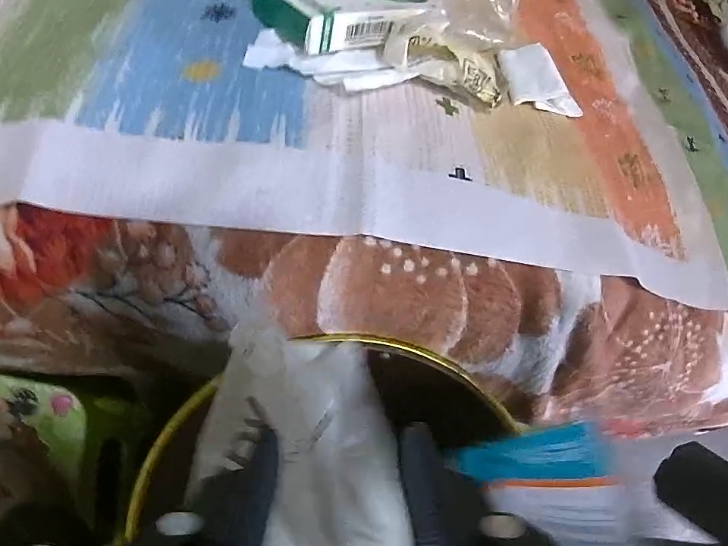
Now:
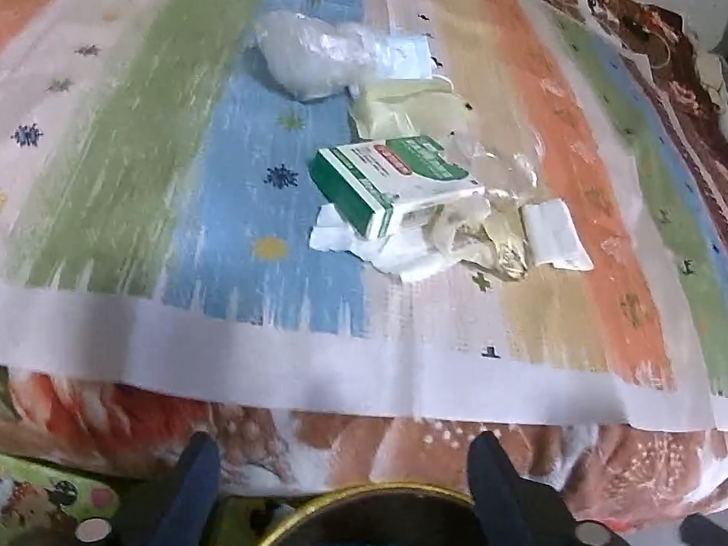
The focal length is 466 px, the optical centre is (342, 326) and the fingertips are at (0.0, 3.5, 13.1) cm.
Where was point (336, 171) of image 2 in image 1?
out of view
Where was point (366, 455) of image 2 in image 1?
[308, 288]
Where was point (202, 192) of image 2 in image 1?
[132, 28]
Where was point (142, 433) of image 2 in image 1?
[47, 269]
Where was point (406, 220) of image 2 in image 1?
[353, 34]
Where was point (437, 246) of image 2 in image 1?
[392, 64]
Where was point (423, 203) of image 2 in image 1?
[371, 16]
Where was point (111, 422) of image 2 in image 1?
[16, 259]
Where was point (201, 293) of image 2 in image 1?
[118, 113]
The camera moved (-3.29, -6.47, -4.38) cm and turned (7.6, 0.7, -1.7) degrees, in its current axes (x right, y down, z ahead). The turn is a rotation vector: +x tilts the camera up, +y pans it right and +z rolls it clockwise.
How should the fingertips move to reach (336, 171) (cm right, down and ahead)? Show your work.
In image 1: out of view, so can't triangulate
Depth ≈ 28.4 cm
Right of the camera ≈ -0.4 cm
Down from the camera ≈ -9.8 cm
From the fingertips = (right, down, depth) − fingertips = (-0.4, -9.8, 28.4) − (0.0, 3.5, 13.1) = (-0.4, -13.3, 15.3) cm
Between the fingers? no
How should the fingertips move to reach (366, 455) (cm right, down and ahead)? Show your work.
In image 1: (308, 288)
Lens distortion: small
With the camera's turn undone = (308, 288) rotated by (-7.6, -0.7, 1.7) degrees = (303, 349)
Parallax in y = 349 − 455 = -106 px
Pixels from centre = 349 − 326 = 23 px
Depth = (focal length × move down − pixels from centre × move ahead) ÷ parallax = (466 × (-6.47) − 23 × (-4.38)) ÷ (-106) = (-3015.02 − (-100.74)) ÷ (-106) = -2914.28 ÷ (-106) = 27.5 cm
Right of the camera ≈ 1.5 cm
Down from the camera ≈ 7.8 cm
From the fingertips = (right, down, depth) − fingertips = (1.5, 7.8, 27.5) − (0.0, 3.5, 13.1) = (1.5, 4.3, 14.4) cm
Between the fingers? no
